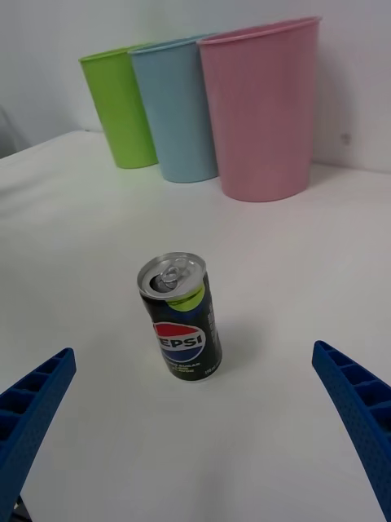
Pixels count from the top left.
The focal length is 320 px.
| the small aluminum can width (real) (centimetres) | 4.7 |
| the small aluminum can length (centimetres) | 11.1 |
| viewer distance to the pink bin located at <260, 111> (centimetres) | 42.1 |
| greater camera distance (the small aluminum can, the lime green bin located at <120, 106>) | lime green bin |
